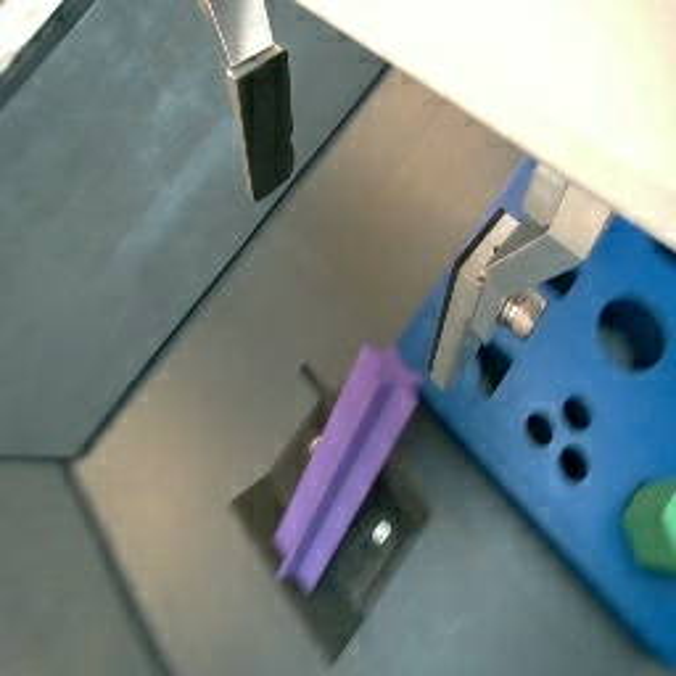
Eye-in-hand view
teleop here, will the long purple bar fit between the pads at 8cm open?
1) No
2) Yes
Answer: 2
